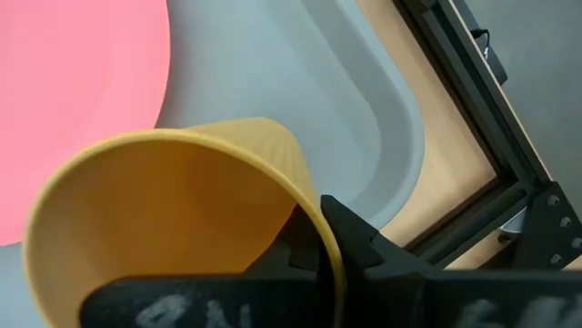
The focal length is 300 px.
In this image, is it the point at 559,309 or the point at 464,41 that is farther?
the point at 464,41

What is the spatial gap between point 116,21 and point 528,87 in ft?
0.919

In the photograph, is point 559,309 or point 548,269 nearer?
point 559,309

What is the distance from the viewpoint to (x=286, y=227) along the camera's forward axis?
0.079m

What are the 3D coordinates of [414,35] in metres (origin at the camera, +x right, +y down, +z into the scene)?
(0.078, -0.082, 0.188)

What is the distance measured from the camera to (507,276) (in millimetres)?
34

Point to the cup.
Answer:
(182,219)

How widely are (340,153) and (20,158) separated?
0.205 meters

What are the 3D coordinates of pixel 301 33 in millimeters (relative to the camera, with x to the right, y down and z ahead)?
(5, -86, 193)

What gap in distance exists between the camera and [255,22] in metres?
0.191

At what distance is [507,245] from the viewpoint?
22.6 centimetres

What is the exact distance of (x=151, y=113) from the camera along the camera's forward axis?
17.3 centimetres

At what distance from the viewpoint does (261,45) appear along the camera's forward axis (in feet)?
0.632

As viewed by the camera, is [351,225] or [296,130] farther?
[296,130]

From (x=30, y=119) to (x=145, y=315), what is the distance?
0.692ft

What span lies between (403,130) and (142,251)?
168mm

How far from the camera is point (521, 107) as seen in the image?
20.7cm

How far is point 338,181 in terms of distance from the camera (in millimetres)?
208
